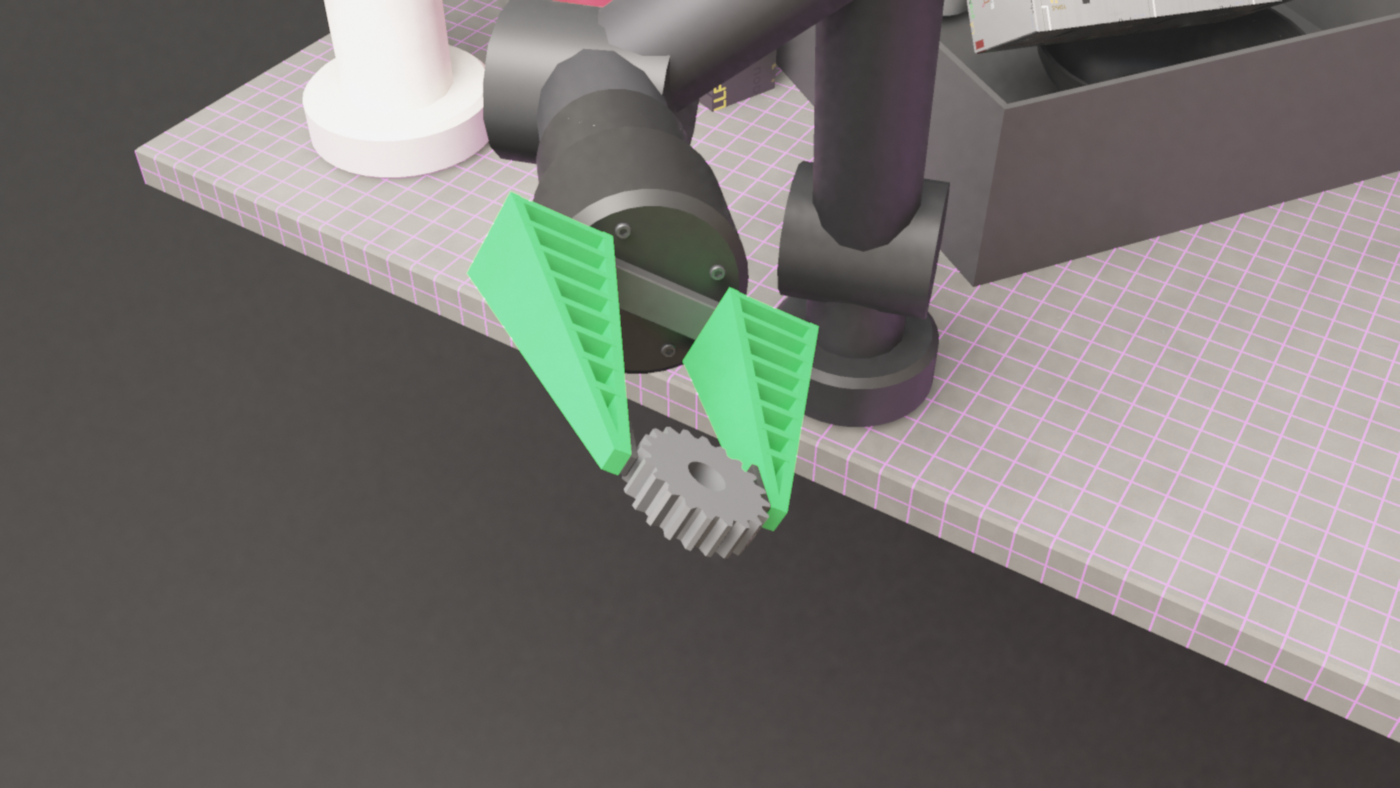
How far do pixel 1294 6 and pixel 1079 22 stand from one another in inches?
12.05

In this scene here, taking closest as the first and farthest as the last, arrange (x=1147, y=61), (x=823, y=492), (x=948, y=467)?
(x=948, y=467) < (x=1147, y=61) < (x=823, y=492)

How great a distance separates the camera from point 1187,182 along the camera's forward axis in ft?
2.679

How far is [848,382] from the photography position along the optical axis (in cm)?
69.4

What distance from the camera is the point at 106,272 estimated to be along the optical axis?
2.193 meters

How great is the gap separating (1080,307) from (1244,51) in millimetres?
167

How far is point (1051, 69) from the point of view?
0.896m

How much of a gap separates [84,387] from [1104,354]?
5.479 ft

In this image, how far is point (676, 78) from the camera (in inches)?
21.29

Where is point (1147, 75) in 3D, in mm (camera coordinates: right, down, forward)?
(244, -174, 746)

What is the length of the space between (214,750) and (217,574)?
0.263 m

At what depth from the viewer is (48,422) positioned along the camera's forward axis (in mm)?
1944

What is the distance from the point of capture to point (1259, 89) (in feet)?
2.585

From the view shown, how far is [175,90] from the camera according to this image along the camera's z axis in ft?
8.520

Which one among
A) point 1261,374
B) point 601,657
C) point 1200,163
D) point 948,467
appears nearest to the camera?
point 948,467

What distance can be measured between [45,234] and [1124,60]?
74.55 inches

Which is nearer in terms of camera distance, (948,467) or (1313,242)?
(948,467)

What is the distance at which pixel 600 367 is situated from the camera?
0.360m

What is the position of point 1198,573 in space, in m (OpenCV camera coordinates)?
(0.236, 0.085, 0.647)

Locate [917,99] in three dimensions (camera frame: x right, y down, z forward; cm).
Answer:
(9.2, -12.4, 57.8)

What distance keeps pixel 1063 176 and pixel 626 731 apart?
3.271ft

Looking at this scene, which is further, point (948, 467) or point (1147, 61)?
point (1147, 61)

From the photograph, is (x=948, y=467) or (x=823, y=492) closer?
(x=948, y=467)
